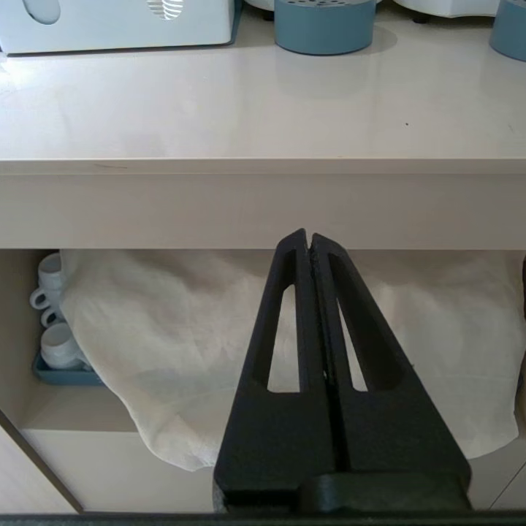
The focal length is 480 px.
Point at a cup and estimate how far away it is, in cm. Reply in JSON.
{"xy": [61, 351], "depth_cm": 76.6}
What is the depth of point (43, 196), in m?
0.425
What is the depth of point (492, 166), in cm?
38.1
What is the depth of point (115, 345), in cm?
72.5
